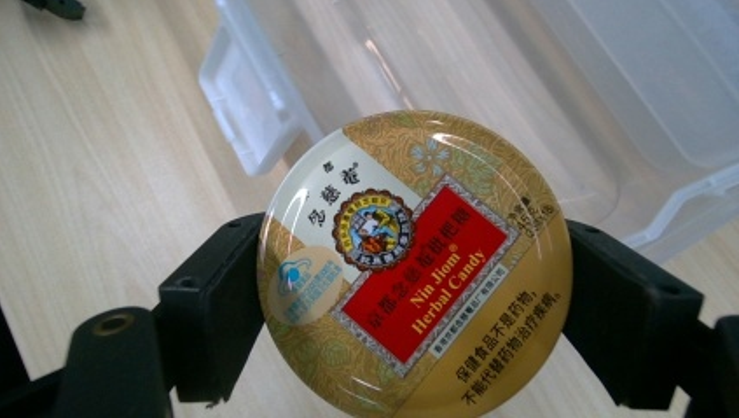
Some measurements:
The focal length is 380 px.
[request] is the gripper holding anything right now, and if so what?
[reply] Yes, it's holding a round gold tin of Nin Jiom Herbal Candy between its black fingers.
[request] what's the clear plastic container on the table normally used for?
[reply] It's normally used for storing or carrying small items.
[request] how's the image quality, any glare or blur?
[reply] A bit soft and grainy, some glare
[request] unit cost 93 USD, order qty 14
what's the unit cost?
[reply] 93 USD
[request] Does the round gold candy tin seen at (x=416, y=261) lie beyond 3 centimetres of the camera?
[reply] yes
